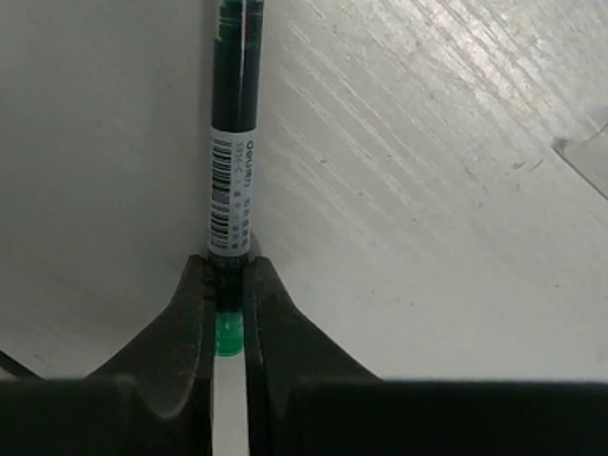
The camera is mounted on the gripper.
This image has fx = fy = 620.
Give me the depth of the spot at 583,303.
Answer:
16.5 centimetres
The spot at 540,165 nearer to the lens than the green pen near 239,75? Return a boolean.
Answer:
false
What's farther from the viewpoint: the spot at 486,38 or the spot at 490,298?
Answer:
the spot at 490,298
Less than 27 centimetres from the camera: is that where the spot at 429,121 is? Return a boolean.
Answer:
true
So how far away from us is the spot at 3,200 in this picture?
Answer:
13.6 centimetres
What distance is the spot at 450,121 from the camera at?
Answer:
13.8 centimetres
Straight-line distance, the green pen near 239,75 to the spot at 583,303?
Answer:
10.5 centimetres
